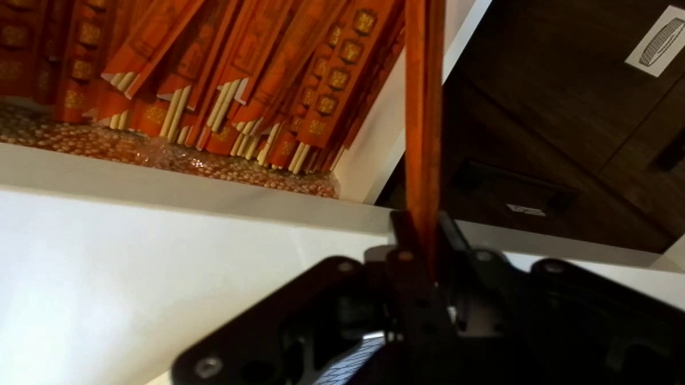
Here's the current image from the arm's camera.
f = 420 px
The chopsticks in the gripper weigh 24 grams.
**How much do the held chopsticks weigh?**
24 grams

**The spot at pixel <140, 114> or the stick at <423, 113>, farther from camera?**
The spot at pixel <140, 114>

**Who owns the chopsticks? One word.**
Unknown

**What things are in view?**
Wrapped chopsticks, a white bin, dark drawers, a gripper

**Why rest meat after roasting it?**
Resting lets the juices settle back through the meat, so it stays moist when cut.

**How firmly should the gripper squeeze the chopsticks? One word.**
Gently

